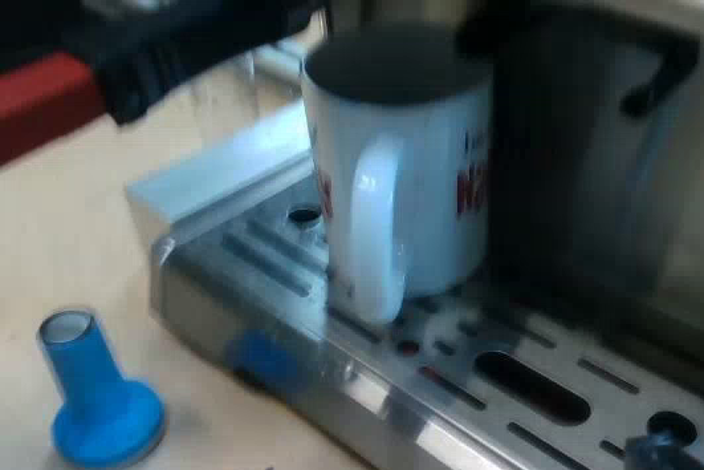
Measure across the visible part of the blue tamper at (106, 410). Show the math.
Actual size ≈ 7.2 cm
Endpoints: (94, 315), (114, 466)
Apparent size = sqrt((114 - 94)^2 + (466 - 315)^2) = 152 px
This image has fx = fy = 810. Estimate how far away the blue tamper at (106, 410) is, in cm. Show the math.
Distance = focal length * actual size / apparent size = 810 * 7.2 / 152 = 38.4 cm
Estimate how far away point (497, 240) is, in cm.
41.1
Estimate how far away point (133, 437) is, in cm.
38.1
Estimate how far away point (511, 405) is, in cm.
33.0
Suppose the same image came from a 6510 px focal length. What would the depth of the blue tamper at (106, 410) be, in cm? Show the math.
Distance = focal length * actual size / apparent size = 6510 * 7.2 / 152 = 308.4 cm
